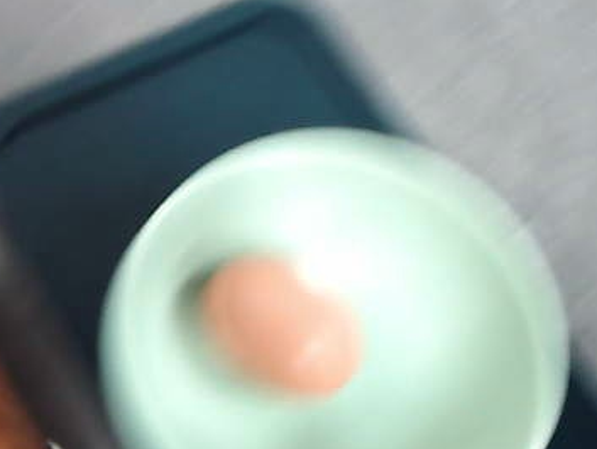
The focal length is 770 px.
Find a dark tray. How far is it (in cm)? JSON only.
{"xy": [78, 155], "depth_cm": 31.2}
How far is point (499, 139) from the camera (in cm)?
33.3
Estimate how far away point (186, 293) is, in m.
0.27
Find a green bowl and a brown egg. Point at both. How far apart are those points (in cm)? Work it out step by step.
Green bowl: at (455, 392), depth ≈ 26.9 cm
Brown egg: at (290, 332), depth ≈ 28.9 cm
Offset across the image ≈ 6.0 cm
Depth offset = 28.9 − 26.9 = 2.0 cm
Distance = √(offset across the image² + depth offset²) = √(6.0² + 2.0²) = 6.3 cm
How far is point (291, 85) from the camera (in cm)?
32.9
